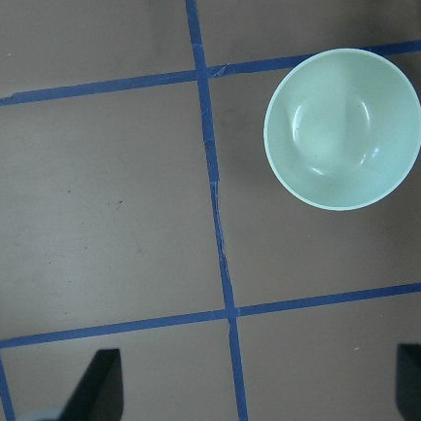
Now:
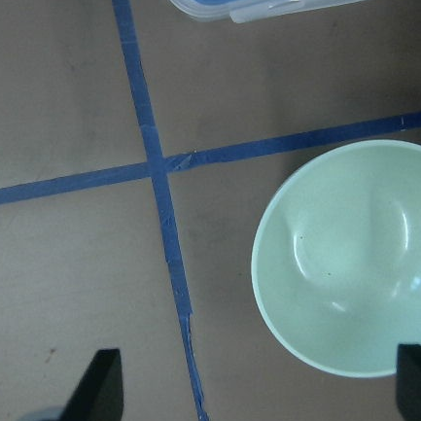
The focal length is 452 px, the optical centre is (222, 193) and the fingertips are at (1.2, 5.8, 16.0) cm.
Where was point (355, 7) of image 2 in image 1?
out of view
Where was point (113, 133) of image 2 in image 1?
[173, 48]
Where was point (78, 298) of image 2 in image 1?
[140, 164]
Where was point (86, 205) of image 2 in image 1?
[151, 98]
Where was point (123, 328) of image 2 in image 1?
[171, 188]
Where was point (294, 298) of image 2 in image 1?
[291, 168]
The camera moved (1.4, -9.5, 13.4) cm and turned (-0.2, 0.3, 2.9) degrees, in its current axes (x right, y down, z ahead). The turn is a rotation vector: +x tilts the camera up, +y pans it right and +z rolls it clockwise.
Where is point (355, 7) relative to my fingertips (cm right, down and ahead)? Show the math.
Same point in image 1: out of view, so can't triangulate
Estimated depth ≈ 27.3 cm
Right of the camera = (x - centre x) × depth / focal length = (355 - 222) × 27.3 / 452 = 8.0 cm
Down from the camera = (y - centre y) × depth / focal length = (7 - 193) × 27.3 / 452 = -11.2 cm
From the fingertips = (right, down, depth) - fingertips = (8.0, -11.2, 27.3) - (1.2, 5.8, 16.0) = (6.8, -17.0, 11.3) cm
Between the fingers? no
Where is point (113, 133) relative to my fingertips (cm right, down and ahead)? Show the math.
Same point in image 1: (173, 48)
Lens distortion: small
Without the rotation = (173, 48) rotated by (0.2, -0.3, -2.9) degrees = (163, 49)
Shift in y = 49 - 133 = -84 px
Pixels from centre = 49 - 193 = -144 px
Depth = (focal length × move down - pixels from centre × move ahead) / shift = (452 × (-9.5) - (-144) × 13.4) / (-84) = (-4294 - (-1929.6)) / (-84) = -2364.4 / (-84) = 28.1 cm
Right of the camera = (x - centre x) × depth / focal length = (113 - 222) × 28.1 / 452 = -6.8 cm
Down from the camera = (y - centre y) × depth / focal length = (133 - 193) × 28.1 / 452 = -3.7 cm
From the fingertips = (right, down, depth) - fingertips = (-6.8, -3.7, 28.1) - (1.2, 5.8, 16.0) = (-8.0, -9.5, 12.1) cm
Between the fingers? no
